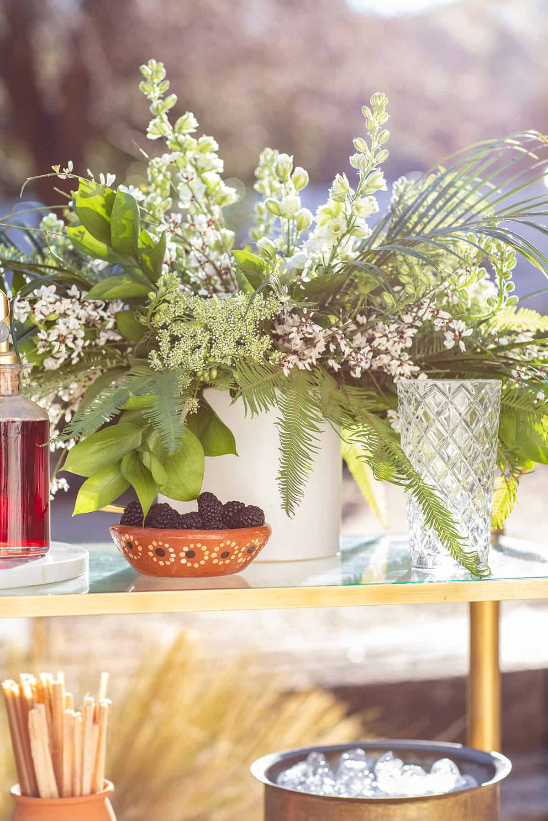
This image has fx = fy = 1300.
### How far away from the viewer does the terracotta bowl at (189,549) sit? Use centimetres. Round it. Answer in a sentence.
The camera is separated from the terracotta bowl at (189,549) by 115 cm.

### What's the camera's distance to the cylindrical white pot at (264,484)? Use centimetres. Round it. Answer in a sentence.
The cylindrical white pot at (264,484) sits 127 cm from the camera.

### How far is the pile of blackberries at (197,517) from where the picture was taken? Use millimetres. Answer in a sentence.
Along the camera's viewing axis, the pile of blackberries at (197,517) is 1165 mm out.

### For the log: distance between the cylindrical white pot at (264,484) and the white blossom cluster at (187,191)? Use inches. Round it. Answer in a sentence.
A string stretched from the cylindrical white pot at (264,484) to the white blossom cluster at (187,191) would measure 12 in.

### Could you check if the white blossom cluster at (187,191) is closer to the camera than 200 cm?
Yes

